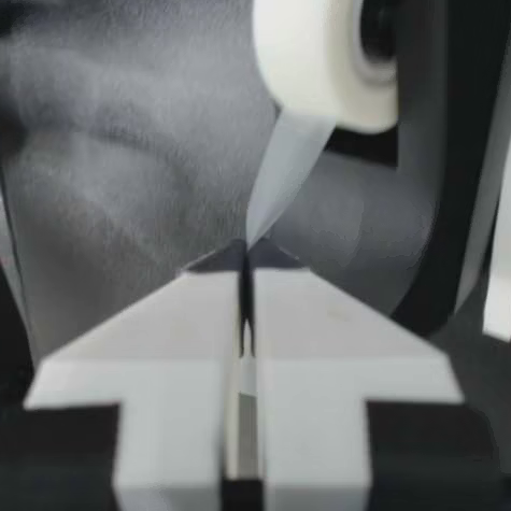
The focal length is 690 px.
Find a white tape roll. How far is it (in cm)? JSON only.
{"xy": [318, 72], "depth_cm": 14.4}
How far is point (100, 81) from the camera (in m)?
0.306
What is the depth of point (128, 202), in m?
0.324
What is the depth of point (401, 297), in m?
0.179
